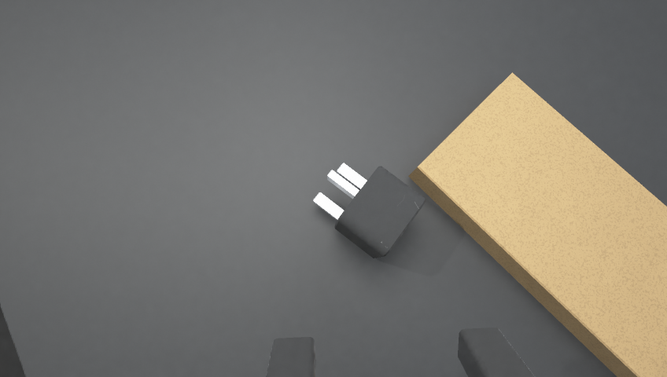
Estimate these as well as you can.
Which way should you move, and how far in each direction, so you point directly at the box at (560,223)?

11.2 centimeters to the right, 0.2 centimeters up.

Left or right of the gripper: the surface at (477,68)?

Right.

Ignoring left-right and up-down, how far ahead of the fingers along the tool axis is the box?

About 9.3 centimeters.

